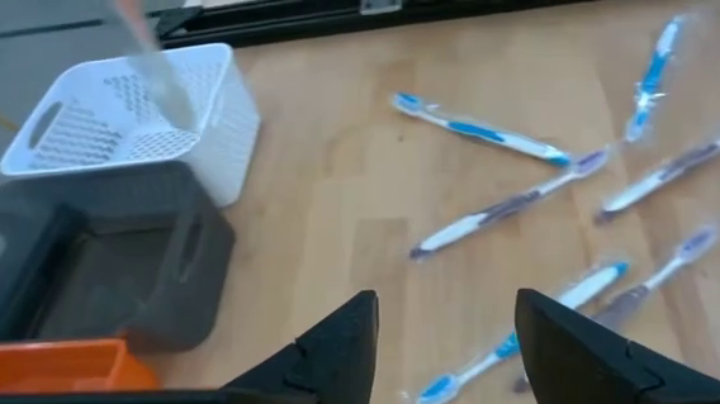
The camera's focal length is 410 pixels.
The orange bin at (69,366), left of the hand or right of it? left
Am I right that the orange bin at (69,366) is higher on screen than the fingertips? no
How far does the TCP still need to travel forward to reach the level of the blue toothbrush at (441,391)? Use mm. 126 mm
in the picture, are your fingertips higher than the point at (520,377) yes
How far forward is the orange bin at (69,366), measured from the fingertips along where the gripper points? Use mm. 159 mm
